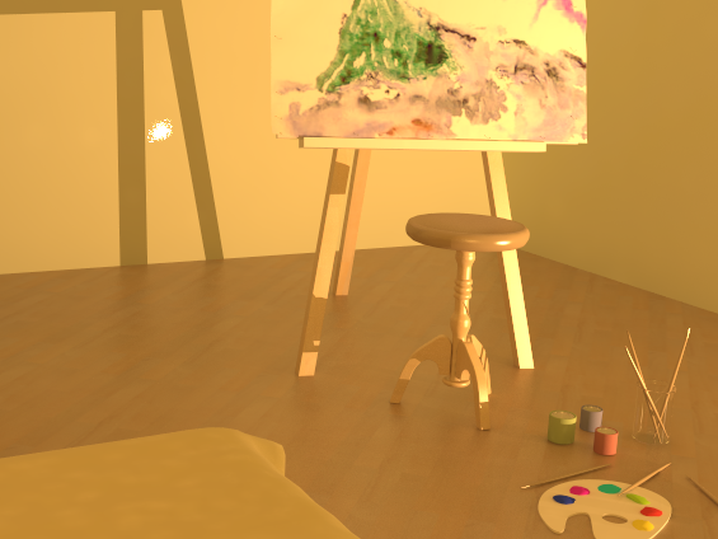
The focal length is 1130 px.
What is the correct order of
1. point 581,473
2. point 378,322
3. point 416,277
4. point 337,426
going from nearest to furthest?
1. point 581,473
2. point 337,426
3. point 378,322
4. point 416,277

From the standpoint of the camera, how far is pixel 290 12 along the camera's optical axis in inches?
135

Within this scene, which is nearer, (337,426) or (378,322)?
(337,426)

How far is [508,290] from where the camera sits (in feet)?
12.2

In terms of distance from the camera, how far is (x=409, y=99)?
3521 mm

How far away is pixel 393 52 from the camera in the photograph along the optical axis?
138 inches

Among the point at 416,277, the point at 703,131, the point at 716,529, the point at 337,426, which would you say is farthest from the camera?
the point at 416,277

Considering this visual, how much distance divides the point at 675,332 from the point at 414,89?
1.50 m

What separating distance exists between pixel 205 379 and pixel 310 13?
1.17 meters

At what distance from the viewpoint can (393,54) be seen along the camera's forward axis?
3.51 metres

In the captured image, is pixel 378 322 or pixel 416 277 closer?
pixel 378 322

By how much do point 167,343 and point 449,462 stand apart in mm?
1248

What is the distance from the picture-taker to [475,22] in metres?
3.58

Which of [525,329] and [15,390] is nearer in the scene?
[15,390]

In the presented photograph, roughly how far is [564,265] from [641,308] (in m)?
0.78

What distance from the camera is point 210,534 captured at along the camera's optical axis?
152 centimetres

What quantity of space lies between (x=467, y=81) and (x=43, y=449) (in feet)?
5.62

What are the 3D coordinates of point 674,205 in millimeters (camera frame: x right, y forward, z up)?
(1319, 4754, 270)

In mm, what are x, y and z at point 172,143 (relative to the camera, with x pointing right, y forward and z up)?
(-807, 4833, 546)

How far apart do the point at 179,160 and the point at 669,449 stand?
2.58 metres

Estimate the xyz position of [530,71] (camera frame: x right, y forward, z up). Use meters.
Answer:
(0.55, 3.63, 0.64)

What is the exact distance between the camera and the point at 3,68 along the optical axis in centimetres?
440

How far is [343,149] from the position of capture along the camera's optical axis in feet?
11.6
